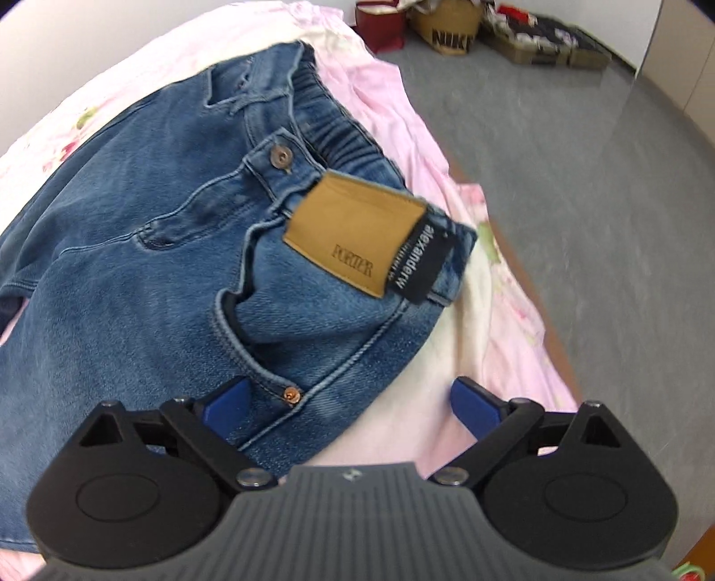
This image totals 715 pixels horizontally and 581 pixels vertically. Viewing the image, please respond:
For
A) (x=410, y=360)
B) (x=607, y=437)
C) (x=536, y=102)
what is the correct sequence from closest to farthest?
(x=607, y=437), (x=410, y=360), (x=536, y=102)

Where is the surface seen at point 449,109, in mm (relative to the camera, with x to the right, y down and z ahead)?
(375, -768, 1143)

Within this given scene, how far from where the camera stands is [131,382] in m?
0.185

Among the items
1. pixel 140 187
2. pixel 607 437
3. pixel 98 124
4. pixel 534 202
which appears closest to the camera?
pixel 607 437

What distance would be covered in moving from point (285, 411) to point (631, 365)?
3.378 ft

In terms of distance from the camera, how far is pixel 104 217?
0.772ft

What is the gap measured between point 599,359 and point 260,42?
41.09 inches

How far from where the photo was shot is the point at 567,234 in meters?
0.890

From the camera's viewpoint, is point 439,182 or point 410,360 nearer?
point 410,360

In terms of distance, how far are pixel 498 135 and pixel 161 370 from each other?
1.294 metres

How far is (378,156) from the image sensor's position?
0.218m

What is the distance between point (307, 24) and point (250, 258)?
1.541 ft

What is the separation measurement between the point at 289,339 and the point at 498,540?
0.451 ft

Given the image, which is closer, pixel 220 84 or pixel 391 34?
pixel 220 84

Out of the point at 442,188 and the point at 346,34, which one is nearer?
the point at 442,188

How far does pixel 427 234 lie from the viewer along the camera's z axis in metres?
0.172

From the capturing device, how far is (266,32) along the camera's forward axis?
342mm

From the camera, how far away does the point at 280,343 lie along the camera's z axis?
16.4cm

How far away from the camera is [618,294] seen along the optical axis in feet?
2.628

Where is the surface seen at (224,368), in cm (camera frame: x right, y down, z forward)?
(-7.3, 3.8, 17.1)

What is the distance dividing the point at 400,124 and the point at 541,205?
890mm

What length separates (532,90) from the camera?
1190mm

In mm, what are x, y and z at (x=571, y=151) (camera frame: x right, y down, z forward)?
(862, -595, 1026)
